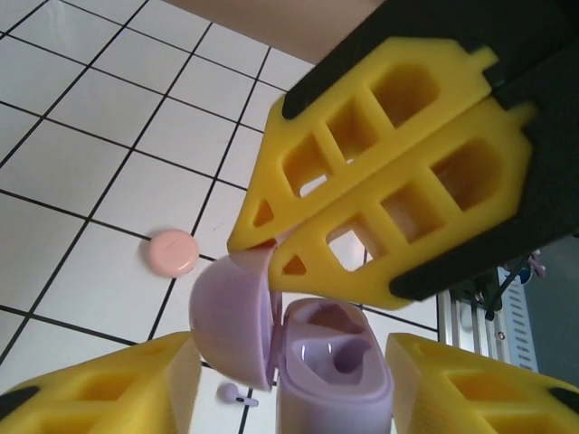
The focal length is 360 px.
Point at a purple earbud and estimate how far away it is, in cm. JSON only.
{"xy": [237, 393], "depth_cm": 31.6}
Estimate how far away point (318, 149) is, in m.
0.076
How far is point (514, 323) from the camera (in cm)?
45.3
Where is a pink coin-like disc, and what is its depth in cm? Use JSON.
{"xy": [172, 252], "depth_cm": 34.4}
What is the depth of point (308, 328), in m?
0.076
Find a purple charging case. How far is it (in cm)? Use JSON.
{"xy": [336, 374], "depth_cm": 6.7}
